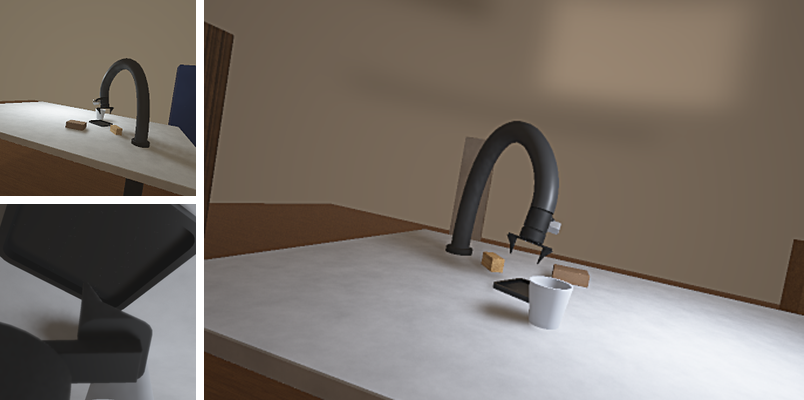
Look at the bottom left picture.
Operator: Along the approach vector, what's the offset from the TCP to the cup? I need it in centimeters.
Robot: 1.9
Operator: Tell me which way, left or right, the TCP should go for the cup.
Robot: right
